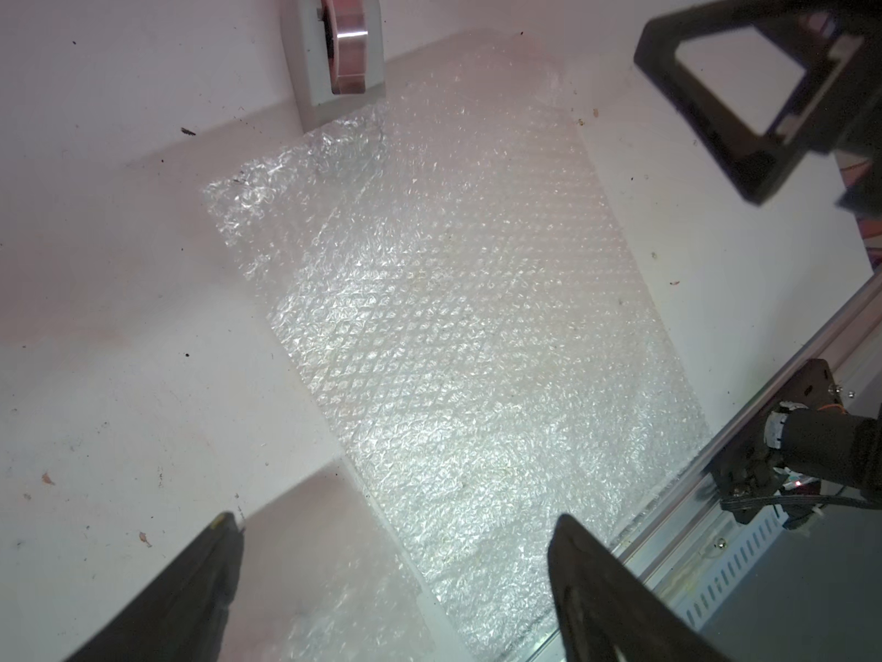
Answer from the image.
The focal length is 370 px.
hand lateral shift for the bubble wrap at pixel 426,242: right by 0.03 m
approach-axis distance from fingertips to the bubble wrap at pixel 426,242: 0.22 m
